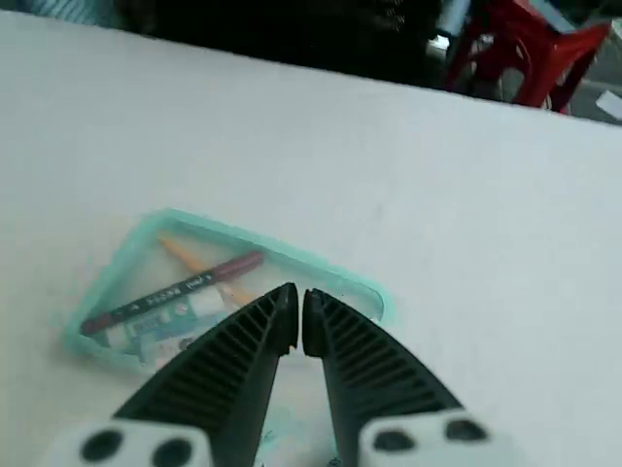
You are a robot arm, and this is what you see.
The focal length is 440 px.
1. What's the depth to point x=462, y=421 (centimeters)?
Roughly 8.0 centimeters.
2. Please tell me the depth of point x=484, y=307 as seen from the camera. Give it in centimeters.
34.9 centimeters from the camera.
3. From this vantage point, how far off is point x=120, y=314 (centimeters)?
Estimated at 32.1 centimeters.
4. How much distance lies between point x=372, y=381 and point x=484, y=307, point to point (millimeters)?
That's roughly 282 millimeters.
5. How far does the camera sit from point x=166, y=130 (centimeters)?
Maybe 40.0 centimeters.
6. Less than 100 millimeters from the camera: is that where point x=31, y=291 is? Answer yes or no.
no
